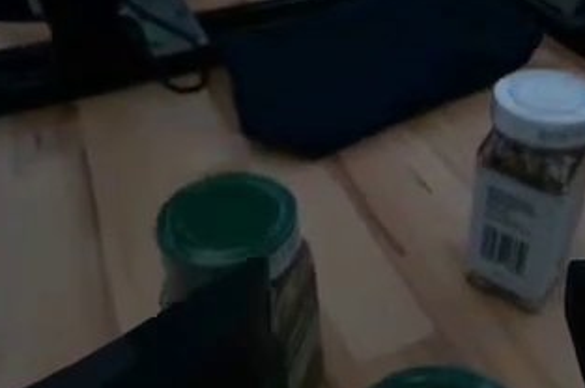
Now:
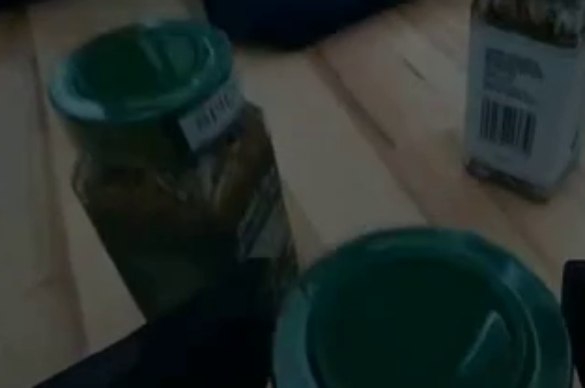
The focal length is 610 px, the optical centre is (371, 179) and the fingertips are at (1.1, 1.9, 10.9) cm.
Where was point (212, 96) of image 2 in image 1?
[282, 244]
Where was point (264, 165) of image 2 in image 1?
[309, 286]
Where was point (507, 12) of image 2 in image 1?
[507, 159]
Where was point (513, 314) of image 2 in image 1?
out of view
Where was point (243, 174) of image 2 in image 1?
[295, 296]
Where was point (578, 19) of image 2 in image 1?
[563, 172]
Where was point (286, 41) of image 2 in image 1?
[312, 152]
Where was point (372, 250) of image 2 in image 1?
[410, 382]
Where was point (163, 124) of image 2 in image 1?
[246, 267]
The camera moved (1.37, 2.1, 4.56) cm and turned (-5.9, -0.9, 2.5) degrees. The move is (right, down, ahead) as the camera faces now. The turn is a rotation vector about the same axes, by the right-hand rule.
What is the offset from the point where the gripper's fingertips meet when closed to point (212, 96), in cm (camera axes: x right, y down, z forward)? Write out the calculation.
In image 1: (282, 244)
Lens distortion: small
With the camera's turn undone = (282, 244) rotated by (5.9, 0.9, -2.5) degrees = (294, 184)
Parallax in y = 184 - 96 = 88 px
Pixels from centre = 184 - 179 = 5 px
Depth = (focal length * move down - pixels from centre * move ahead) / parallax = (610 * 2.1 - 5 * 4.56) / 88 = (1281 - 22.8) / 88 = 1258.2 / 88 = 14.3 cm
Right of the camera = (x - centre x) * depth / focal length = (212 - 371) * 14.3 / 610 = -3.7 cm
Down from the camera = (y - centre y) * depth / focal length = (96 - 179) * 14.3 / 610 = -1.9 cm
From the fingertips = (right, down, depth) - fingertips = (-3.7, -1.9, 14.3) - (1.1, 1.9, 10.9) = (-4.8, -3.8, 3.4) cm
If I closed now, would that point be between the fingertips? no
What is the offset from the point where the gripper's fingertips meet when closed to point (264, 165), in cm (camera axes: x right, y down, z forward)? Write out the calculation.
In image 1: (309, 286)
Lens distortion: small
With the camera's turn undone = (309, 286) rotated by (5.9, 0.9, -2.5) degrees = (323, 224)
Parallax in x = 323 - 264 = 59 px
Pixels from centre = 323 - 371 = -48 px
Depth = (focal length * move right - pixels from centre * move ahead) / parallax = (610 * 1.37 - (-48) * 4.56) / 59 = (835.7 - (-218.88)) / 59 = 1054.58 / 59 = 17.9 cm
Right of the camera = (x - centre x) * depth / focal length = (264 - 371) * 17.9 / 610 = -3.1 cm
Down from the camera = (y - centre y) * depth / focal length = (165 - 179) * 17.9 / 610 = -0.4 cm
From the fingertips = (right, down, depth) - fingertips = (-3.1, -0.4, 17.9) - (1.1, 1.9, 10.9) = (-4.2, -2.3, 7.0) cm
If I closed now, would that point be between the fingertips? no
